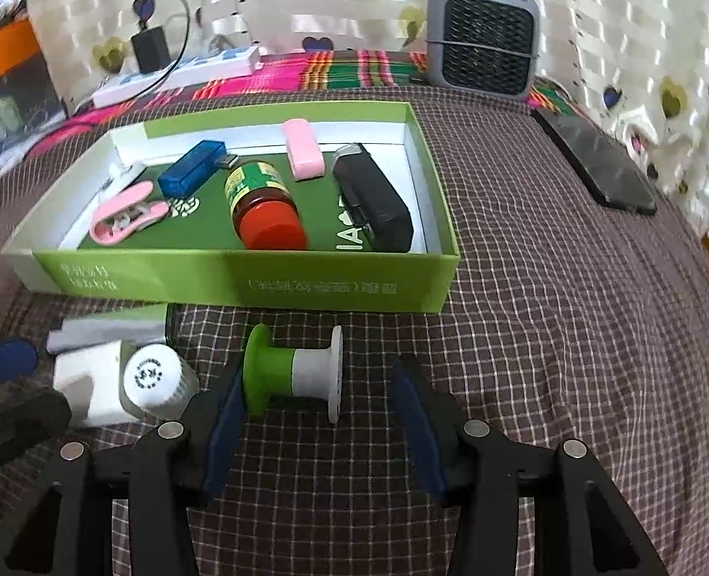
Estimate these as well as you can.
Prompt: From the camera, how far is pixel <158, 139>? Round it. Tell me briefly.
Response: Measured from the camera, pixel <158, 139> is 22 centimetres away.

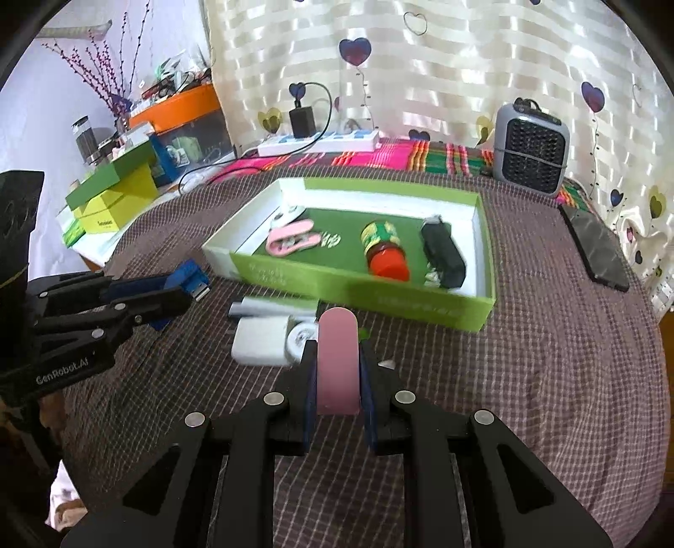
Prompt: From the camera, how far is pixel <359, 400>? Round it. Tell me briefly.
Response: Measured from the camera, pixel <359, 400> is 10 centimetres away.

